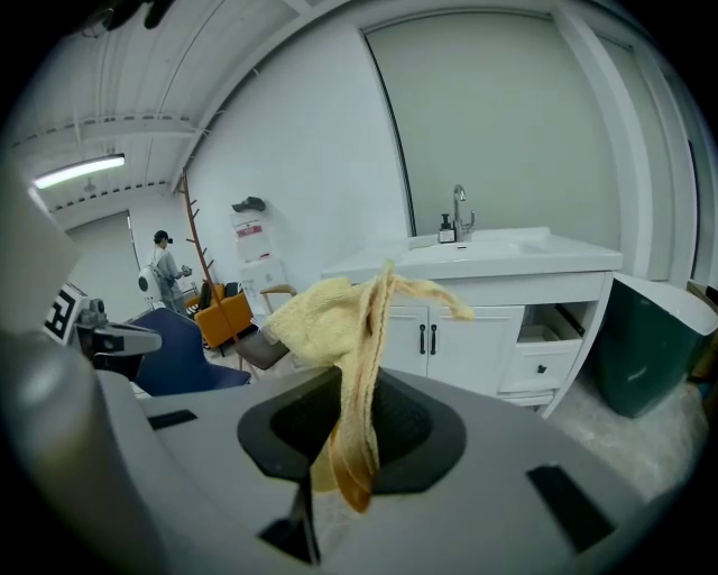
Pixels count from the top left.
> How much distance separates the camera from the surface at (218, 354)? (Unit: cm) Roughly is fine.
152 cm
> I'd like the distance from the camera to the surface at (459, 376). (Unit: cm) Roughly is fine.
53 cm
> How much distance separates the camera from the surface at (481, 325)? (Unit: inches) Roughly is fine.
17 in
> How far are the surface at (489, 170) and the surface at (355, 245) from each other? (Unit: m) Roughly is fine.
0.92 m
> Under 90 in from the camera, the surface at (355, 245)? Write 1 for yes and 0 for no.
1
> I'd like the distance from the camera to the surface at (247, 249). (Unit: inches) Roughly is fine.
48 in
